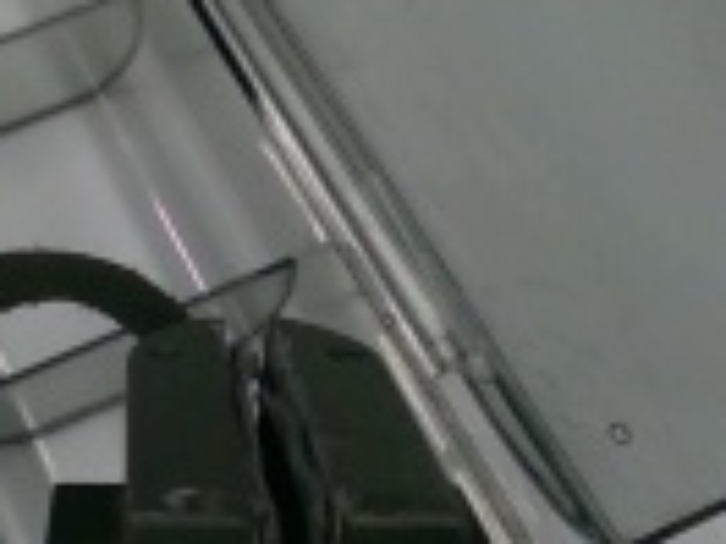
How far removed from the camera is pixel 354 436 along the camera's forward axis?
0.282 feet

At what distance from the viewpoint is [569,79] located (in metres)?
0.24

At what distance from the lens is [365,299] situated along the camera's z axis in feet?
0.55

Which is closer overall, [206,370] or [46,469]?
[206,370]

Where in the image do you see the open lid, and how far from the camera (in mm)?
(580, 85), 243 mm

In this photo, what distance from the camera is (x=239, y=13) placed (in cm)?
18.6

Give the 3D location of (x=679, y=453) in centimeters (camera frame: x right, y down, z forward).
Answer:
(5.1, 3.0, 21.1)

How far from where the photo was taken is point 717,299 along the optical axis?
225 millimetres

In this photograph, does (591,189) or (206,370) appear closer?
(206,370)

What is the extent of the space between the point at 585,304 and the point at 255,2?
80 mm

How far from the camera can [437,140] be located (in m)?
0.23

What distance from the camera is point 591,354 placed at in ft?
0.71

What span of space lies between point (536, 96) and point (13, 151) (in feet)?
0.33

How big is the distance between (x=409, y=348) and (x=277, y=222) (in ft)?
0.12

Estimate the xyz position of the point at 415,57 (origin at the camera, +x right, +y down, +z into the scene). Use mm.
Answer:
(9, -42, 242)

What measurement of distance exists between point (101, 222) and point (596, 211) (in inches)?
3.54

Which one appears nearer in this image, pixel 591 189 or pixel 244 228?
pixel 244 228

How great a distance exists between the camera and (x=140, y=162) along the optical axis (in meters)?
0.22
